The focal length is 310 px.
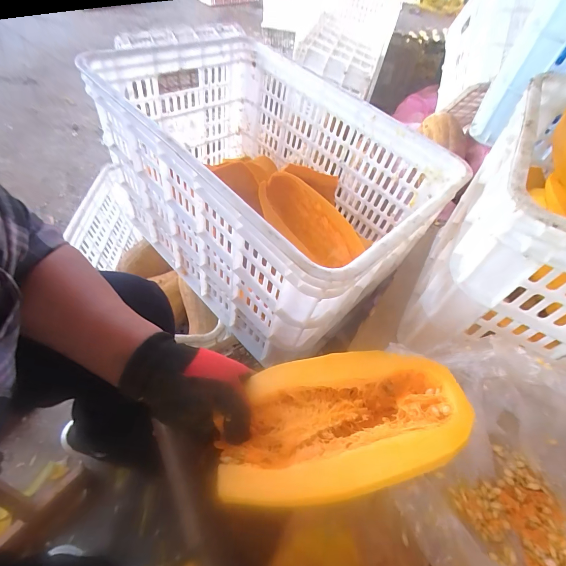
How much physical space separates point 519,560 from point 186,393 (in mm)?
395

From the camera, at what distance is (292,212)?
0.587 metres

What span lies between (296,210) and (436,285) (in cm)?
27.8

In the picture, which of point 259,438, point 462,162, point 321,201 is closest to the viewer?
point 259,438

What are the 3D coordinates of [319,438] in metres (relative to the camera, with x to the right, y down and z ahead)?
(0.033, 0.139, 0.279)

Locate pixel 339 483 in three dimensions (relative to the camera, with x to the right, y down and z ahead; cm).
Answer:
(4.3, 15.5, 23.9)

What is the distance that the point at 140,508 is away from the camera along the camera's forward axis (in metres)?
0.640

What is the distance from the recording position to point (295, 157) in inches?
27.68

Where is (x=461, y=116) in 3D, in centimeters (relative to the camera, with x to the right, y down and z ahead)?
(57.5, -53.9, 100.4)

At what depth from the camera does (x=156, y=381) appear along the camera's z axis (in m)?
0.282

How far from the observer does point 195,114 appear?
647 mm

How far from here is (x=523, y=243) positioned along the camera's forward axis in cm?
27.1

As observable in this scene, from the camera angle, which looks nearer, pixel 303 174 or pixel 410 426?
pixel 410 426

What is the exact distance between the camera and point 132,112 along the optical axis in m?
0.397

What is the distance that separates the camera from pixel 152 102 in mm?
583

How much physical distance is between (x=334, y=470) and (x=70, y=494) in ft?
2.215

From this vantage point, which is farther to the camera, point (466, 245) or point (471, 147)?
point (471, 147)

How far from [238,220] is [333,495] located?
0.270 metres

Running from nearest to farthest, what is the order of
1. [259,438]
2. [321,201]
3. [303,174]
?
[259,438] < [321,201] < [303,174]

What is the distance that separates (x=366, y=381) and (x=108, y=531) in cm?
65.1

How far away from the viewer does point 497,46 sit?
94.4 cm

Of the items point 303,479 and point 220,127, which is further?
point 220,127

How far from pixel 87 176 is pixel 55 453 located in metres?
1.062
